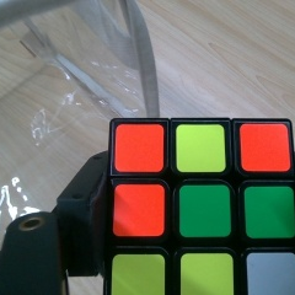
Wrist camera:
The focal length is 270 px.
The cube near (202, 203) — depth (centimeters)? Approx. 7.8 cm.
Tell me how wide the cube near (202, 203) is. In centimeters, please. Approx. 1.5 cm.
